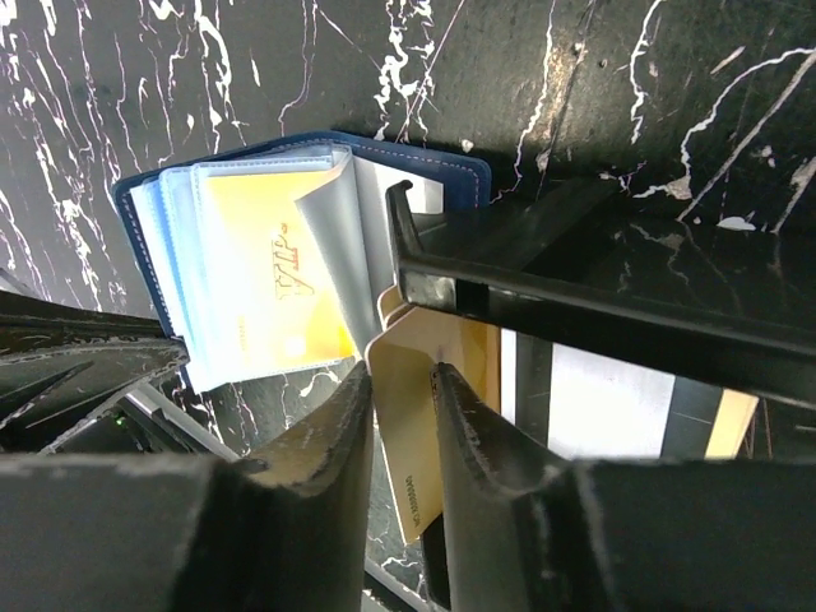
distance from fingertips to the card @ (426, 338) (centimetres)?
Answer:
1.5 centimetres
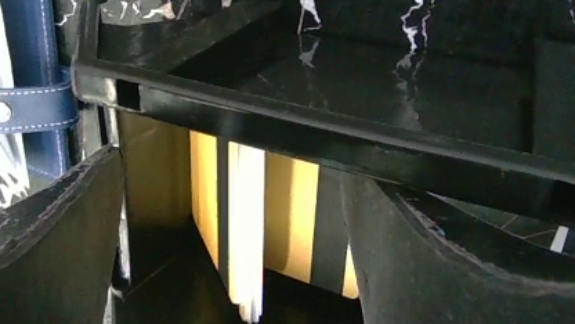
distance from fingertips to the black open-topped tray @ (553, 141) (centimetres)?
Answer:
7.8 centimetres
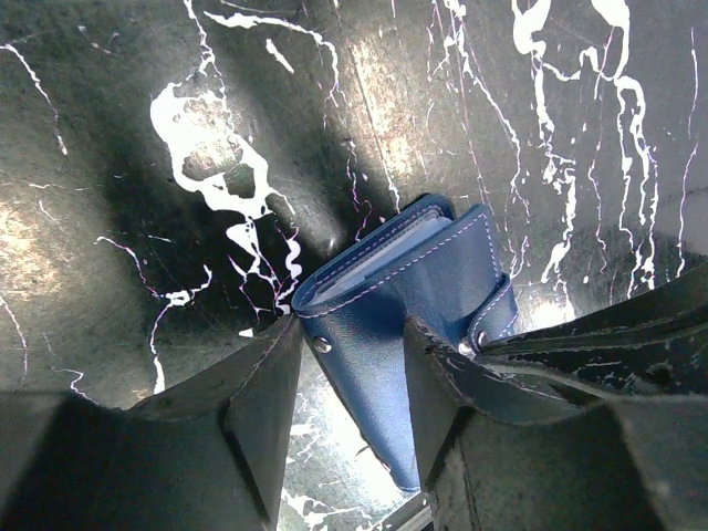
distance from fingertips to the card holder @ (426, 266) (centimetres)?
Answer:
3.3 centimetres
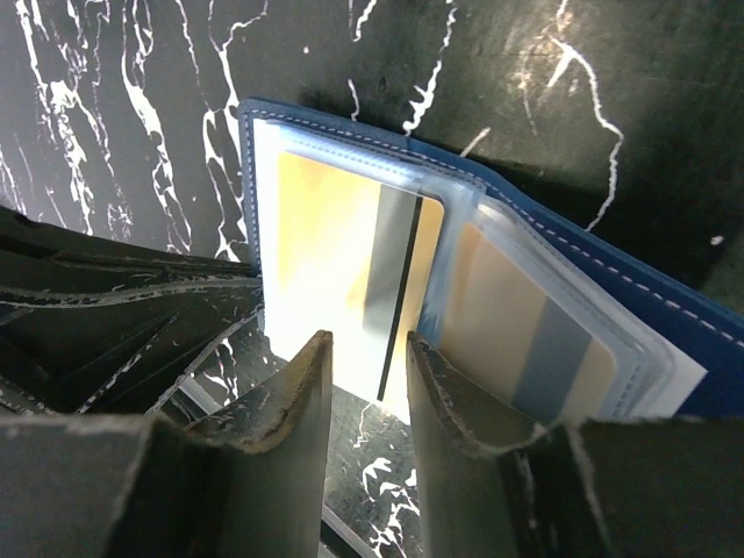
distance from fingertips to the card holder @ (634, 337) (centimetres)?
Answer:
8.1 centimetres
